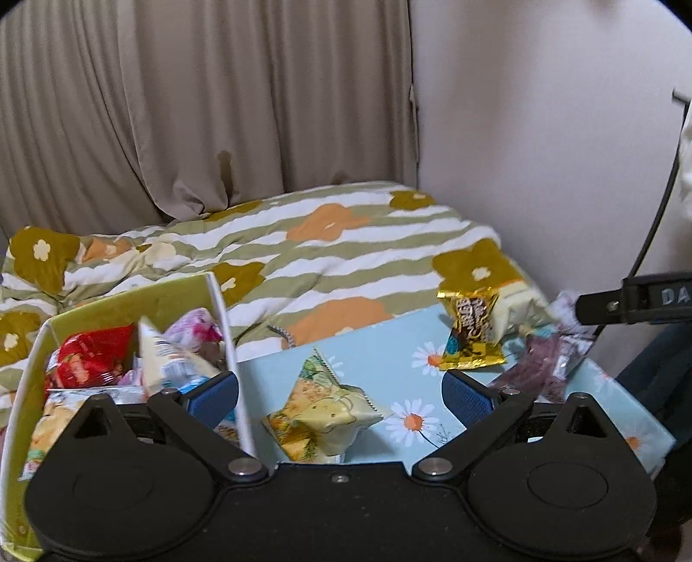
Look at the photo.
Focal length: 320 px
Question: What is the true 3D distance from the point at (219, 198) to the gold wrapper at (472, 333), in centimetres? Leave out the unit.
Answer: 120.5

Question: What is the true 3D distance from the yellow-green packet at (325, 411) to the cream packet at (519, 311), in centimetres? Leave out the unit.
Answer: 29.3

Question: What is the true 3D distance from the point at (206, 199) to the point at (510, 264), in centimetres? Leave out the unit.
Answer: 116.1

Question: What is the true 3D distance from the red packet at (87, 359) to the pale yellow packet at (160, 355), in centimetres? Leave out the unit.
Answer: 10.9

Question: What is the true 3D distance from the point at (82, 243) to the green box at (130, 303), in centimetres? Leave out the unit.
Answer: 91.2

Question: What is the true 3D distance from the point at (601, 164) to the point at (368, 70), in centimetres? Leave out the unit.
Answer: 103.1

